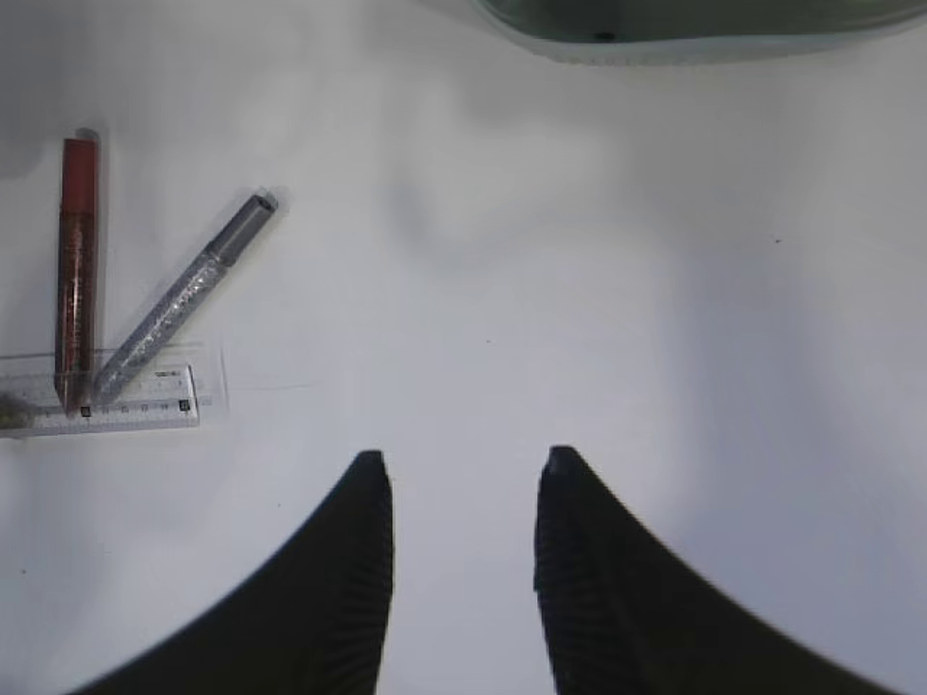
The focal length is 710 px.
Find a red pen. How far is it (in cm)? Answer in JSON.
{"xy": [77, 261], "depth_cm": 32.7}
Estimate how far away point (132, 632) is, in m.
0.367
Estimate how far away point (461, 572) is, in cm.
33.0
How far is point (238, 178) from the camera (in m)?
0.318
